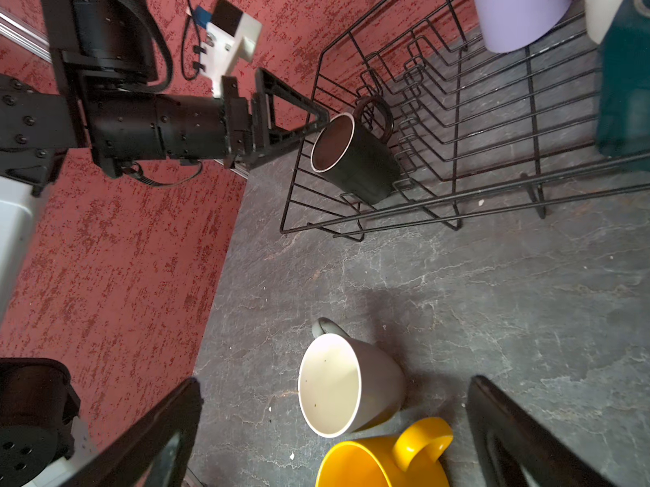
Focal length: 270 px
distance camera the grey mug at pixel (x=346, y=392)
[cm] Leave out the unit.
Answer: 30.0
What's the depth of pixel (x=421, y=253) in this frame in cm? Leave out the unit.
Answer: 34.6
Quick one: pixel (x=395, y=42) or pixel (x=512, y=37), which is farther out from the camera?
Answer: pixel (x=395, y=42)
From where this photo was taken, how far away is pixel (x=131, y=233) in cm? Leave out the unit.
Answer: 68.3
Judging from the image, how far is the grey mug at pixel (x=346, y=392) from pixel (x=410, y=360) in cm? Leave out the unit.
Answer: 8.0
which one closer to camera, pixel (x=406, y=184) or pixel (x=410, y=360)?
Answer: pixel (x=410, y=360)
